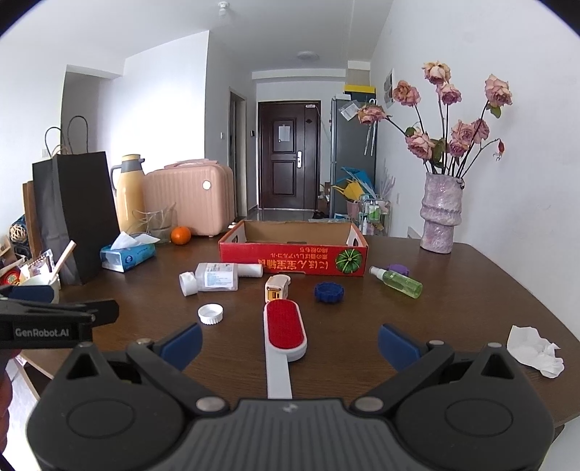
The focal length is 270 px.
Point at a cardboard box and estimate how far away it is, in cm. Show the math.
Pixel: (290, 246)
Endpoints: (219, 246), (367, 249)
Size in the image = sqrt((367 - 219)**2 + (249 - 246)**2) = 148 px
True size ~ 32.6 cm
Depth = focal length * true size / size in the image = 270 * 32.6 / 148 = 59.5 cm
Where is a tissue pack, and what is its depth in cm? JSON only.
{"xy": [121, 260], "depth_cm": 58.7}
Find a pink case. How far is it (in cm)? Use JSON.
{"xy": [200, 187], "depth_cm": 79.9}
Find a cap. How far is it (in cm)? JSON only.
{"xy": [210, 314], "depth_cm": 42.4}
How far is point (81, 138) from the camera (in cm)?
287.9
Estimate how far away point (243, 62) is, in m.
3.50
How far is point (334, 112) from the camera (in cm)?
291.6
